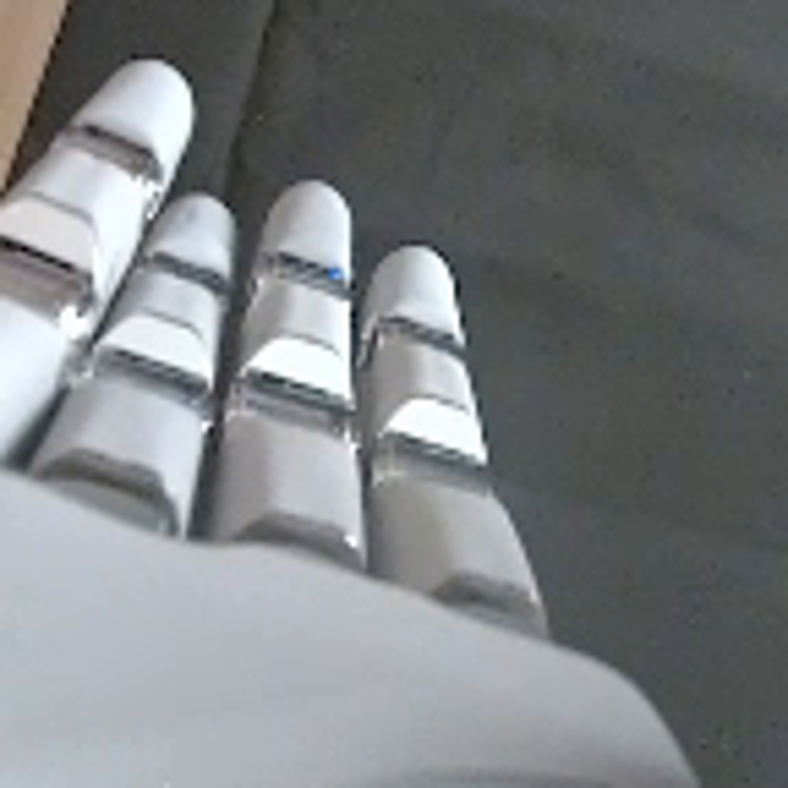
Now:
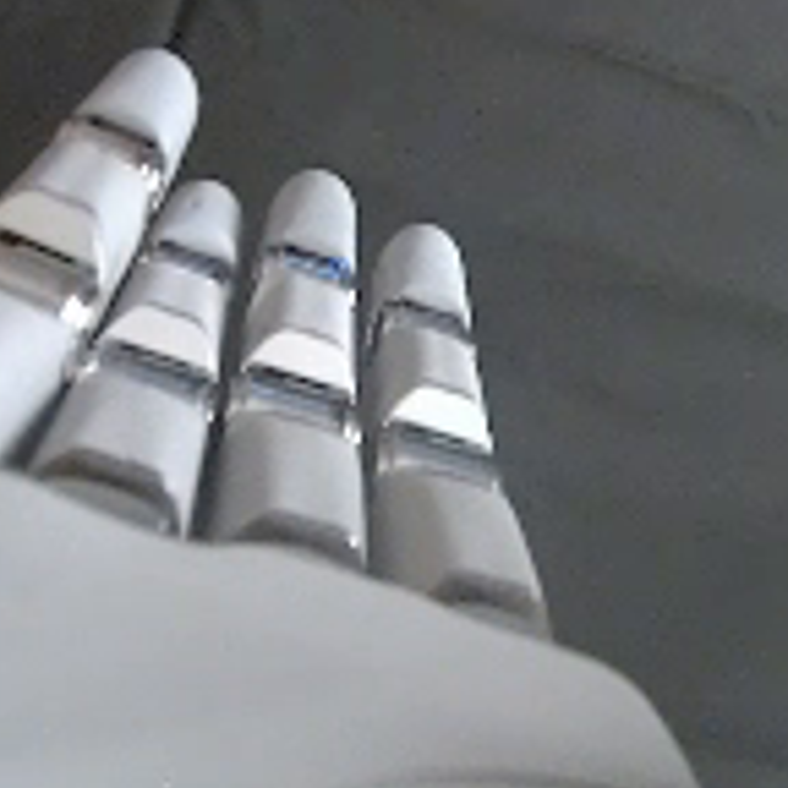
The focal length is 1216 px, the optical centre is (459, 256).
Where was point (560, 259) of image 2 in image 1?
[686, 94]
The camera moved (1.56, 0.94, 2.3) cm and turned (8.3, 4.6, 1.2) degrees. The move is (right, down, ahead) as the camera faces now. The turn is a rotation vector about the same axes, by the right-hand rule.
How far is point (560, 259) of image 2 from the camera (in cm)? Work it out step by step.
Match in image 1: (686, 94)
Lens distortion: small, but non-square pixels can throw off triangulation
Depth by eye ≈ 57.6 cm
